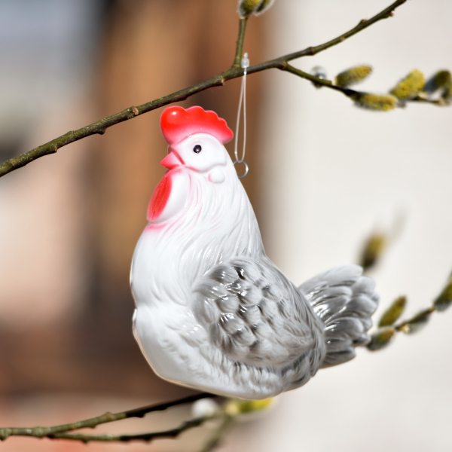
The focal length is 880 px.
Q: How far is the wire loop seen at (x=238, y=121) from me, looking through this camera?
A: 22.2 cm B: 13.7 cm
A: A
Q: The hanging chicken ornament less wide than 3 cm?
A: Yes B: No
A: B
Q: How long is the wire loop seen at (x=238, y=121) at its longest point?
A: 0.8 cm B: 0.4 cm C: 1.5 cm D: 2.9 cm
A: D
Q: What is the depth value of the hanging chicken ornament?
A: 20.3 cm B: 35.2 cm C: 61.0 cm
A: A
